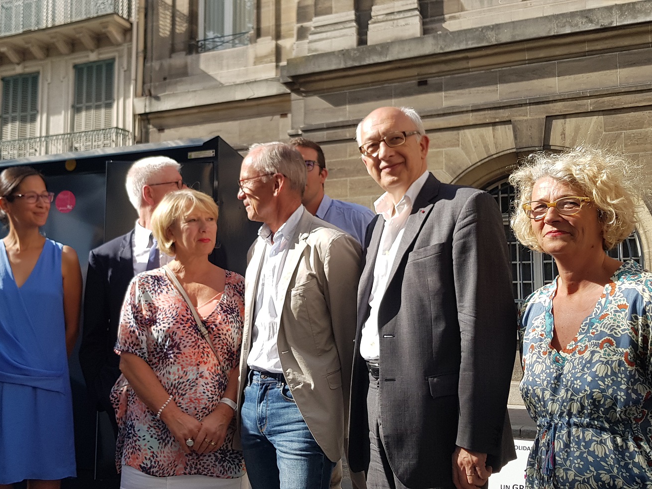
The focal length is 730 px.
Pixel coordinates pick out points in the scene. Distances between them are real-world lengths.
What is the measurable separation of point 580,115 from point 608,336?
9.35m

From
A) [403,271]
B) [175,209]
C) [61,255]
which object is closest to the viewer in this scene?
[403,271]

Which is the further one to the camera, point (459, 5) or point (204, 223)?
point (459, 5)

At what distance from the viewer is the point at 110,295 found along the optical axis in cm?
412

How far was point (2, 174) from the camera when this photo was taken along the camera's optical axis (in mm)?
4050

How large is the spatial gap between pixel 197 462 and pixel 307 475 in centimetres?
60

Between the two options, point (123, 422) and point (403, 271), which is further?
point (123, 422)

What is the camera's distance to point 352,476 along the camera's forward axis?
11.0 feet

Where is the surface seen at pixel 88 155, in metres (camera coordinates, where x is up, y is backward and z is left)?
(0.58, -4.72, 1.56)

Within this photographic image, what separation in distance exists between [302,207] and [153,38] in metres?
13.6

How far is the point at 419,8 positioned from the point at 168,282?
9811mm

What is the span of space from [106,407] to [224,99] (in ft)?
34.9

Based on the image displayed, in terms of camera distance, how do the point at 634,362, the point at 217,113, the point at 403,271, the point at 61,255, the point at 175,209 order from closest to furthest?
the point at 634,362, the point at 403,271, the point at 175,209, the point at 61,255, the point at 217,113

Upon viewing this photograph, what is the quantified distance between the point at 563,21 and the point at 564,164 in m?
9.02

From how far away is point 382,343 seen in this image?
2.77 meters

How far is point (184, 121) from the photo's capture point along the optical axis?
14696 millimetres

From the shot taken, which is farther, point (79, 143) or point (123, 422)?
point (79, 143)

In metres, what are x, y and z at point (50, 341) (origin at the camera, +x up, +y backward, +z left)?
(-0.53, -3.91, 1.51)

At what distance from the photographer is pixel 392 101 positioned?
11898mm

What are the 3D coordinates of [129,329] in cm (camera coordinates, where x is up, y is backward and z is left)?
(-39, -336, 91)

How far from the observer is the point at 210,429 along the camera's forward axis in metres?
3.20

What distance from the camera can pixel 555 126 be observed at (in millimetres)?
11071

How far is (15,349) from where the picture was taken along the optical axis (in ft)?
12.6
